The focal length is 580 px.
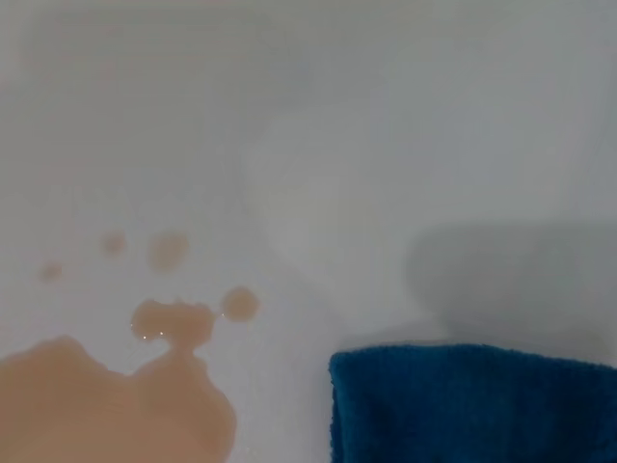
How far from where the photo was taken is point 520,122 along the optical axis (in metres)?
0.27

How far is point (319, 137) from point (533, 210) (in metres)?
0.10

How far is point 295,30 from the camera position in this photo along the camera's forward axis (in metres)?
0.29

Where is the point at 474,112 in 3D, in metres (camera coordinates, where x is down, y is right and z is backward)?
(-0.056, 0.074, -0.274)

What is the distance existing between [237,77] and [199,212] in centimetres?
6.8

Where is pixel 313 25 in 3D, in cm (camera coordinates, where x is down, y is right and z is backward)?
(-10.2, -0.1, -28.7)

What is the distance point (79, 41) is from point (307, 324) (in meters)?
0.17

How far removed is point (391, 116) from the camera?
27.4 cm

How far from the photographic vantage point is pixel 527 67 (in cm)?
28.1

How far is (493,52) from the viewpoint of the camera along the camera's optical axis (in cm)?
28.4

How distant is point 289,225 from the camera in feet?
0.85

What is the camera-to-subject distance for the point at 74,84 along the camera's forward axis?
0.27 meters

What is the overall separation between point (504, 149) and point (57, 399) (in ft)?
0.73

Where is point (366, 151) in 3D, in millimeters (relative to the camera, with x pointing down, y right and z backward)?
(-37, 24, -269)

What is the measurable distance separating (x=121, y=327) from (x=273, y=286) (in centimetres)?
6.6

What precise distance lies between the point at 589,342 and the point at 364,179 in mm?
118

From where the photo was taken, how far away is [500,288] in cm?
25.4

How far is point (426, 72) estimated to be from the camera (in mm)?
280
